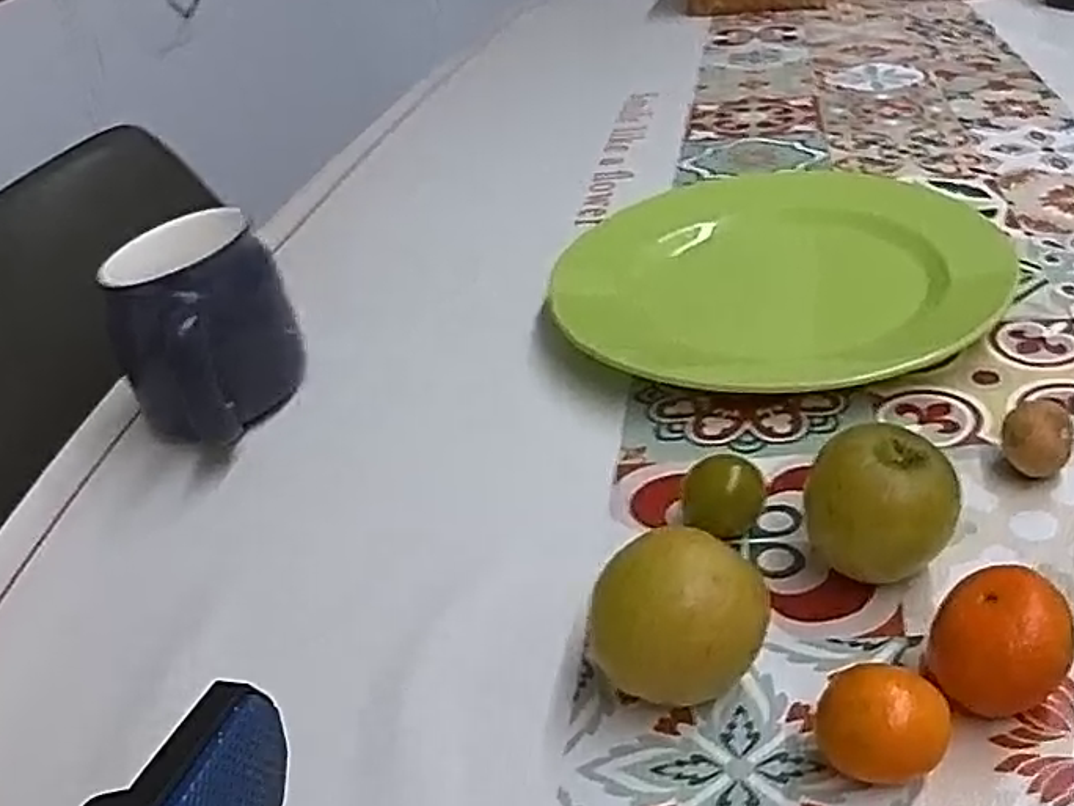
**After a horizontal flip of the picture, would the yellow-green pear sit further to the left or right than the green apple?**
right

**Quick one: tapping the yellow-green pear to move it farther from the larger orange seen at (1000, 640). left or right side, as seen in the image?**
right

**Which thirds line could the larger orange seen at (1000, 640) reach without crossing the centre of the frame: right or left?**
right

